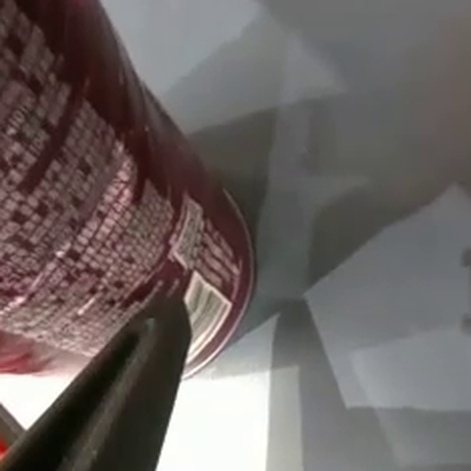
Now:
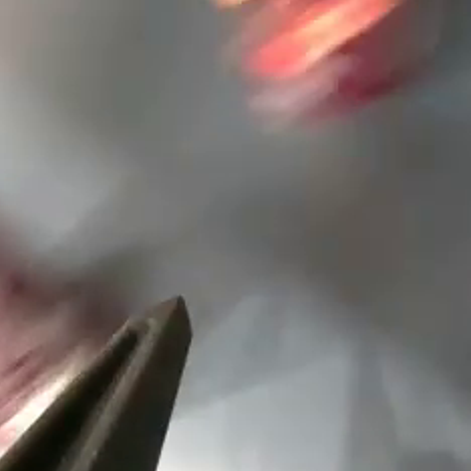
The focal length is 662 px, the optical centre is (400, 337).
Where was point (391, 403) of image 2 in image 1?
out of view
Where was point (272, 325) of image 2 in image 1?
[468, 220]
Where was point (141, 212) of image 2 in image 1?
[308, 20]
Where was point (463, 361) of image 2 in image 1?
out of view
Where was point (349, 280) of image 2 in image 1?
out of view
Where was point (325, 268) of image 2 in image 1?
out of view
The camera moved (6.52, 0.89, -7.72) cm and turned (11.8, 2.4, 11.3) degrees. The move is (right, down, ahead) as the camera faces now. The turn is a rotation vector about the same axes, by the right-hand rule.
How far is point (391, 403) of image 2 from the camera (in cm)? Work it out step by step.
Same point in image 1: out of view, so can't triangulate
Depth: about 27.8 cm
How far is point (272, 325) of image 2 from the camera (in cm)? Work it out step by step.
Same point in image 1: (468, 220)
Lens distortion: small
With the camera's turn undone = (468, 220) rotated by (-11.8, -2.4, -11.3) degrees = (429, 349)
Shift in x = 429 - 272 = 157 px
Pixels from centre = 429 - 400 = 29 px
Depth = (focal length * move right - pixels from centre * move ahead) / shift = (662 * 6.52 - 29 * (-7.72)) / 157 = (4316.24 - (-223.88)) / 157 = 4540.12 / 157 = 28.9 cm
